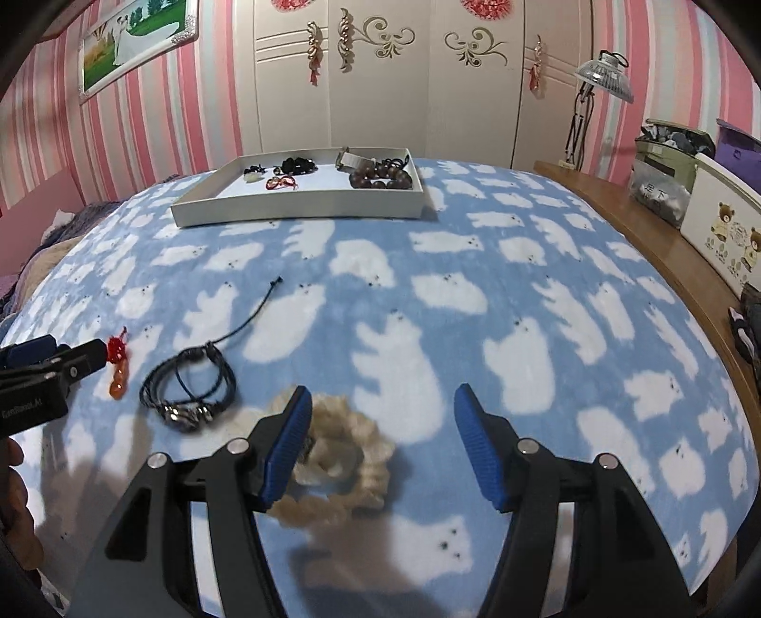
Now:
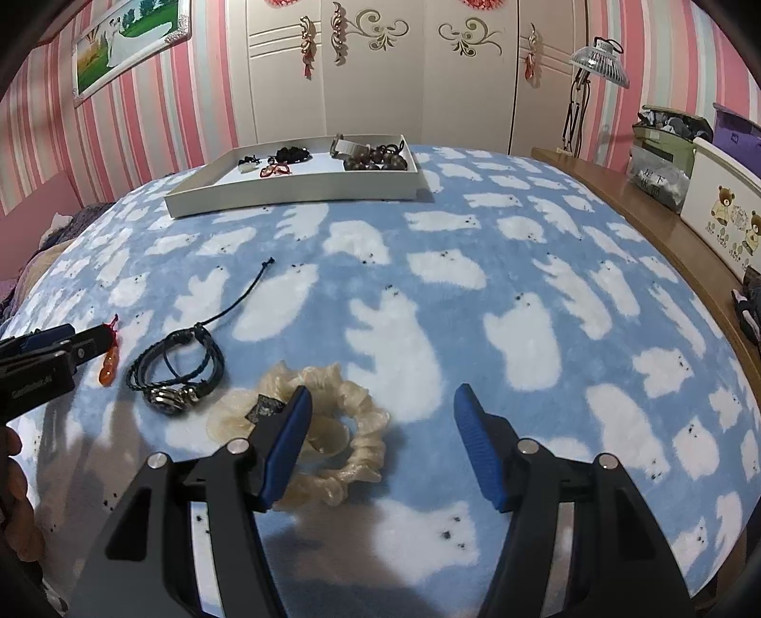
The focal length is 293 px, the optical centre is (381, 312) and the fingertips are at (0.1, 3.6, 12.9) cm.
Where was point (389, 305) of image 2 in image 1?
[394, 330]
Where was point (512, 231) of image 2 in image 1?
[513, 253]
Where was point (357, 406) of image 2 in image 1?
[364, 437]
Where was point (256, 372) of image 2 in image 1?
[267, 394]
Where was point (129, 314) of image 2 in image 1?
[137, 326]
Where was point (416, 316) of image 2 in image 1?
[420, 341]
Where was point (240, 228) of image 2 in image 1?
[248, 243]
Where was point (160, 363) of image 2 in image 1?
[172, 380]
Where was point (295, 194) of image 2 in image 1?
[302, 209]
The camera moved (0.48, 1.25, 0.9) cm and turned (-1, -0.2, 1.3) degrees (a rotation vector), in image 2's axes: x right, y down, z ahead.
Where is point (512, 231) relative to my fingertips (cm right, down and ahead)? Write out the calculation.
Same point in image 1: (513, 253)
Lens distortion: too large to triangulate
Depth by eye ≈ 26.4 cm
Right of the camera ≈ 13.1 cm
Down from the camera ≈ -8.1 cm
From the fingertips = (right, down, depth) − fingertips = (13.1, -8.1, 26.4) − (0.1, 3.6, 12.9) = (13.0, -11.7, 13.5) cm
Between the fingers? no
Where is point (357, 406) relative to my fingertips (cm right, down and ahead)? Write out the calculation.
Same point in image 1: (364, 437)
Lens distortion: too large to triangulate
Depth by eye ≈ 11.6 cm
Right of the camera ≈ -1.0 cm
Down from the camera ≈ 3.9 cm
From the fingertips = (right, down, depth) − fingertips = (-1.0, 3.9, 11.6) − (0.1, 3.6, 12.9) = (-1.1, 0.3, -1.3) cm
Between the fingers? yes
